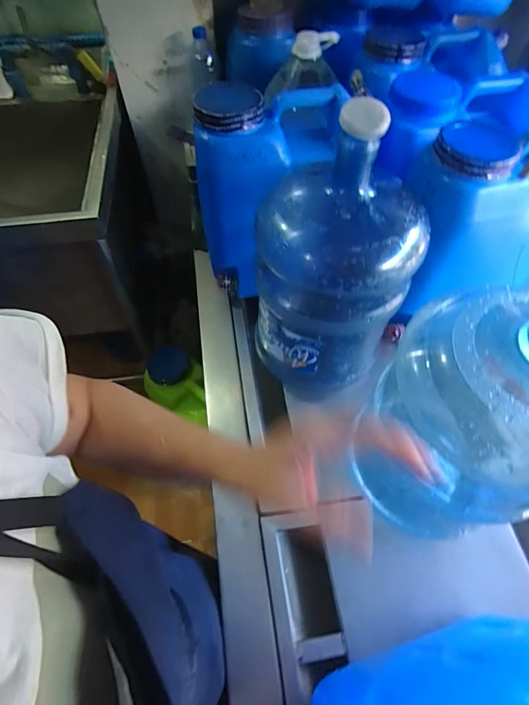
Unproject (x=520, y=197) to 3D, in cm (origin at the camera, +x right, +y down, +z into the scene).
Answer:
(38.6, -23.3, 57.0)

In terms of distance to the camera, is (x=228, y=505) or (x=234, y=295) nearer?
(x=228, y=505)

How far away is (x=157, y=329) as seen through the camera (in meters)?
1.320

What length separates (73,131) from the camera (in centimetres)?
104.6

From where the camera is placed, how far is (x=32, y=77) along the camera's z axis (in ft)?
3.274

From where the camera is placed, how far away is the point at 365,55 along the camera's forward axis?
2.449 ft

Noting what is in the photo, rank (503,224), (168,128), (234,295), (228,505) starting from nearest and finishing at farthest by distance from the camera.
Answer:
1. (503,224)
2. (228,505)
3. (234,295)
4. (168,128)

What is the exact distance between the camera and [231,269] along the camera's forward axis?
826 mm

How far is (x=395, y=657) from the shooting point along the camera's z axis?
50.1 cm

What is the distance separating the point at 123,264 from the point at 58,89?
0.483 m

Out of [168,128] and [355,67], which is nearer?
[355,67]

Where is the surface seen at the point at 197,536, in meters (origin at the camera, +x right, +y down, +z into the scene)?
(-0.217, 0.595, 1.218)

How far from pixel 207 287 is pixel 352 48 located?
593 mm

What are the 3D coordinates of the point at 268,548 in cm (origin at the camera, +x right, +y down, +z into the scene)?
(0.7, 33.2, 63.8)

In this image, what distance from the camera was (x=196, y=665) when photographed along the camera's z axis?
420 mm

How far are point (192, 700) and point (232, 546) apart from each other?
0.268m

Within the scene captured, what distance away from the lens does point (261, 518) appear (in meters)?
0.649

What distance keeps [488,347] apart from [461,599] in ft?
1.560

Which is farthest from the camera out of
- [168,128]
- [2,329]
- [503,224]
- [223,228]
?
[168,128]

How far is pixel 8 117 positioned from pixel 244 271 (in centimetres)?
82.5

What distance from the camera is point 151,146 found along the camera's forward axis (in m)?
1.048

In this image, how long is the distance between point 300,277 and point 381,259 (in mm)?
113

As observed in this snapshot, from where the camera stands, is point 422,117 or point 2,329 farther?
point 422,117
